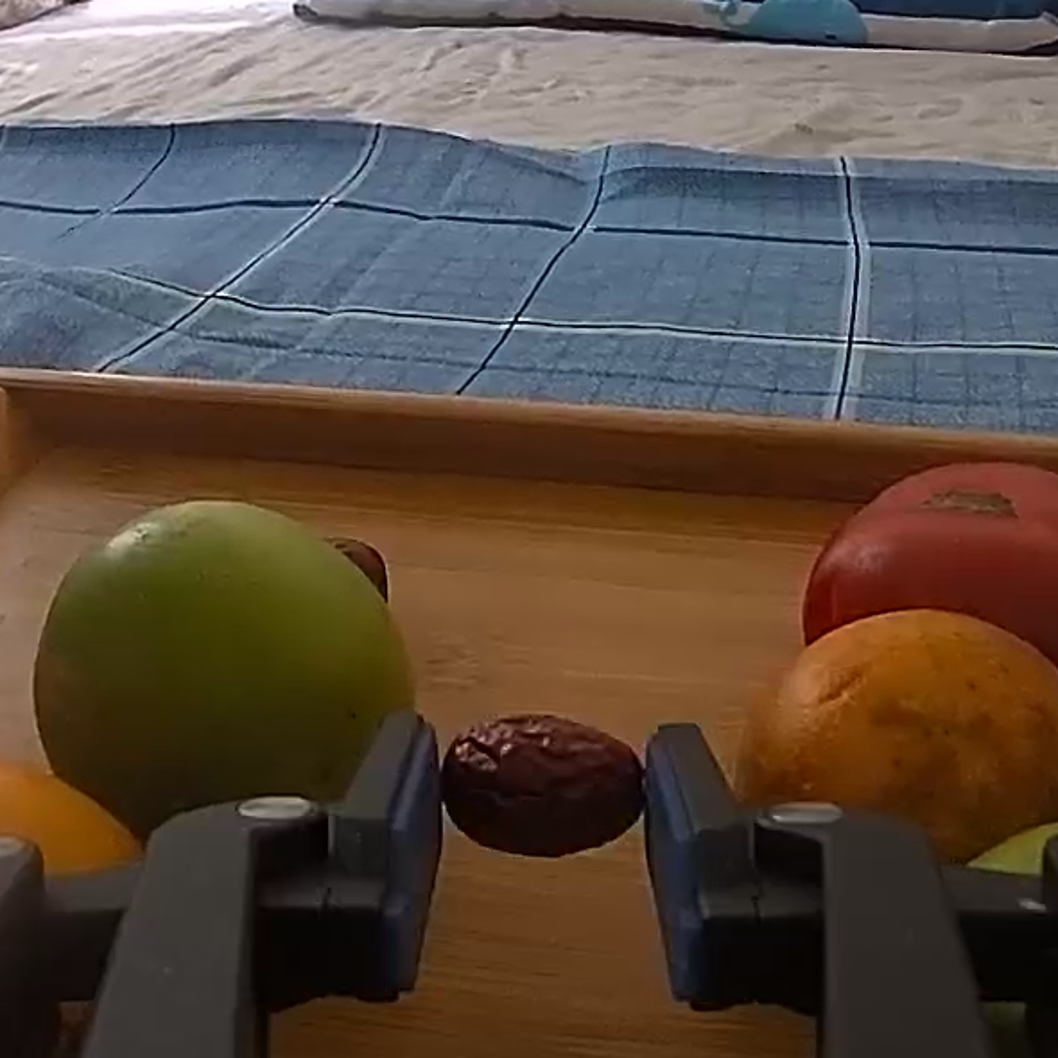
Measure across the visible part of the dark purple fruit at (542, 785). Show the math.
Real size ≈ 1.4 cm
Edges: (542, 716), (542, 856)
Size in pixels = 856 − 716 = 140 px
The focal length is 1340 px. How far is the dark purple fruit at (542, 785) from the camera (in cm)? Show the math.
Depth = focal length × real size ÷ size in pixels = 1340 × 1.4 ÷ 140 = 13.4 cm
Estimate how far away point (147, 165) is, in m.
0.584
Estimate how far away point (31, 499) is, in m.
0.317
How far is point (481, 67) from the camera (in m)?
0.912
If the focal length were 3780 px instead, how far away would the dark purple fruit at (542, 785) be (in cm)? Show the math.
Depth = focal length × real size ÷ size in pixels = 3780 × 1.4 ÷ 140 = 37.8 cm
